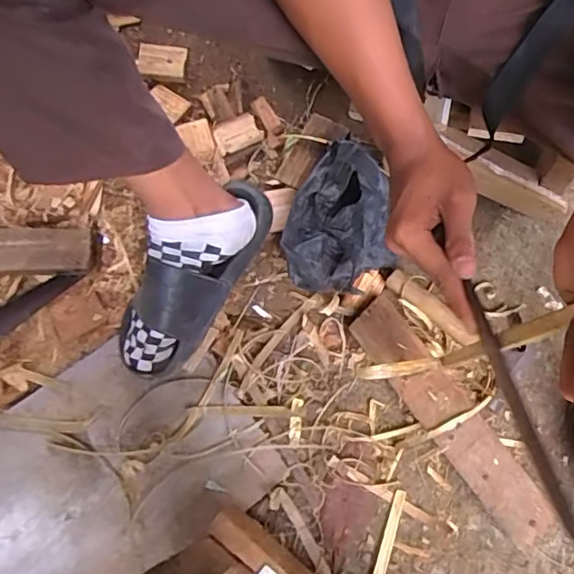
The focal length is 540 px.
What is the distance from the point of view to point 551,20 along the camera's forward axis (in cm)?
33.7

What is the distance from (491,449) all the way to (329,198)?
0.356 metres

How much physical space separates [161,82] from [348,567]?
71.4 centimetres

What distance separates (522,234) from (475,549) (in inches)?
15.92

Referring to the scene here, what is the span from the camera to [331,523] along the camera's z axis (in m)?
0.664

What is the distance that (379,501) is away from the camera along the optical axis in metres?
0.658

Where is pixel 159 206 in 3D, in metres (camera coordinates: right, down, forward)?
(-0.138, -0.097, 0.665)

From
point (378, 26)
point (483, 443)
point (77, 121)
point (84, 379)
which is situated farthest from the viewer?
point (84, 379)

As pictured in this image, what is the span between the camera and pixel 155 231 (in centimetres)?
67.8

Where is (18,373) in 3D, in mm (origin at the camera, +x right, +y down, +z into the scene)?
(-315, 101, 763)

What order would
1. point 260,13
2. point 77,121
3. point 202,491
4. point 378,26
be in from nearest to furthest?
1. point 378,26
2. point 260,13
3. point 77,121
4. point 202,491

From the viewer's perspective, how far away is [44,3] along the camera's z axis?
462 mm

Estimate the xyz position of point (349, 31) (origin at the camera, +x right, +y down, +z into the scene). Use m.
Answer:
(0.047, -0.185, 0.374)

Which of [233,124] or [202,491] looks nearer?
[202,491]

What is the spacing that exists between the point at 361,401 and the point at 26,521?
0.387 metres

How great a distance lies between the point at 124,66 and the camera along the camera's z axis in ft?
1.813

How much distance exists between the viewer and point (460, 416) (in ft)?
2.037

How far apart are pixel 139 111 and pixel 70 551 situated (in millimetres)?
478

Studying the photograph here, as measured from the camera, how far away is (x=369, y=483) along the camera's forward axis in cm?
66.3

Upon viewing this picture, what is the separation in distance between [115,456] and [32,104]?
1.329 feet

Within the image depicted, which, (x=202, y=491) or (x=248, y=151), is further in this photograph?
(x=248, y=151)

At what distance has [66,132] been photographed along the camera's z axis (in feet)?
1.811

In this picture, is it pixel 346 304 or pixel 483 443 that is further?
pixel 346 304
